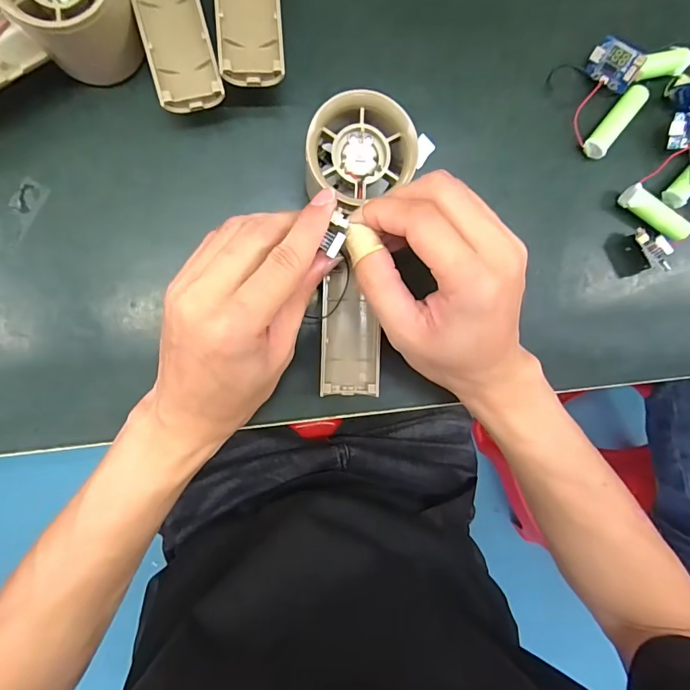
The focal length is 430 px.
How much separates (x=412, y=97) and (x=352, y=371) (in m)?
0.177

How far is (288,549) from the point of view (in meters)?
0.337

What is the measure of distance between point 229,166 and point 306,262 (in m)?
0.111

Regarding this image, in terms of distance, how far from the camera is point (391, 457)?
473mm

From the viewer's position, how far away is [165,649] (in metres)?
0.269

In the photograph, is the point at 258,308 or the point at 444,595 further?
the point at 444,595

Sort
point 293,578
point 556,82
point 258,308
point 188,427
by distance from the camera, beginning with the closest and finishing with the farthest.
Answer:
point 258,308
point 188,427
point 556,82
point 293,578

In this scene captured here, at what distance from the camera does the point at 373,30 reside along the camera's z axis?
27.1 centimetres

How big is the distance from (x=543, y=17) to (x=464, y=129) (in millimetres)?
85

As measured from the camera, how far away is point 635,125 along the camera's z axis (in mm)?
286

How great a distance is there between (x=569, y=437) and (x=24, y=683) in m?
0.339

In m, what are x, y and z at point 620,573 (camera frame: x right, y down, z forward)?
(0.178, 0.148, 0.281)

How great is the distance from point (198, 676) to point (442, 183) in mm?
306

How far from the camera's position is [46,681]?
24.7 cm

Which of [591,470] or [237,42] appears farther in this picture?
[591,470]

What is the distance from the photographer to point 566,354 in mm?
298

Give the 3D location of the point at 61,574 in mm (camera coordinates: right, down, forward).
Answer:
(-156, 126, 239)

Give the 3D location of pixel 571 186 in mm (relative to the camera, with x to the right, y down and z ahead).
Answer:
(152, -106, 292)

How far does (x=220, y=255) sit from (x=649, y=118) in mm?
294

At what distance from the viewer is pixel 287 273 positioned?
0.196 metres

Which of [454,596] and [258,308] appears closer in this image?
[258,308]

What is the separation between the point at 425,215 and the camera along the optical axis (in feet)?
0.613

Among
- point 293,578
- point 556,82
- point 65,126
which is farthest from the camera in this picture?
point 293,578
